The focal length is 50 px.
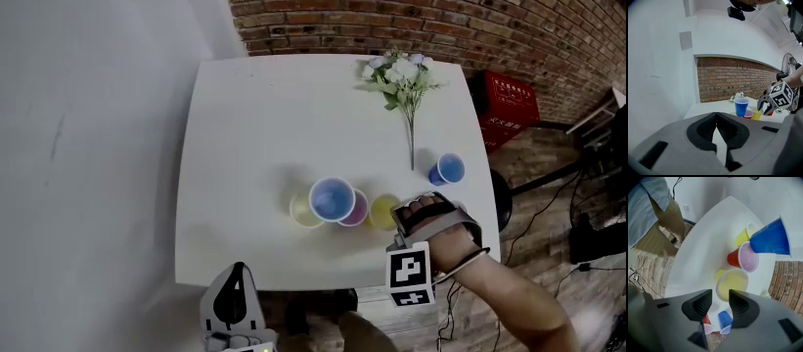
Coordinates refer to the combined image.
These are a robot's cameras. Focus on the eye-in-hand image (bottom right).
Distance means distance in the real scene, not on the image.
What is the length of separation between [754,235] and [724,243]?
9.6cm

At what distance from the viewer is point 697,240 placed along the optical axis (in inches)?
5.54

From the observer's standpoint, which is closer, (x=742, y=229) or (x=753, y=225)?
(x=753, y=225)

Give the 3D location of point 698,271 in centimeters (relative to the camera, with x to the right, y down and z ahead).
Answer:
(-4.9, 2.2, 15.0)

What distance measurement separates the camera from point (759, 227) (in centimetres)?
20.8

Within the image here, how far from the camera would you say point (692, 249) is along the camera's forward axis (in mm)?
140

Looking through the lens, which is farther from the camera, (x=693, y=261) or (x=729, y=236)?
(x=729, y=236)

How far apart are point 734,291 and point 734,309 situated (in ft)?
0.118

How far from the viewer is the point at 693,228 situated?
134mm

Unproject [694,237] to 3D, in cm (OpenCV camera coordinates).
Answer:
(-6.3, -7.9, 13.7)

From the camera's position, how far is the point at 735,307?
71 mm

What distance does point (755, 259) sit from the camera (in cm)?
11.1

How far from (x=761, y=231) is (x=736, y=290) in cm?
12.5

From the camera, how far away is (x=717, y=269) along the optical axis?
16.3 centimetres

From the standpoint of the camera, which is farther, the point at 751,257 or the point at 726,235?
the point at 726,235

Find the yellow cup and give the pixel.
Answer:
(732, 284)

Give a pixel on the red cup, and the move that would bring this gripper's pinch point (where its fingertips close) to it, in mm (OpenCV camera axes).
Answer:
(737, 259), offset (40, -63, -6)

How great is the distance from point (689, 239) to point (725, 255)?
12.0cm

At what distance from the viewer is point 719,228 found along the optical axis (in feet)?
0.500
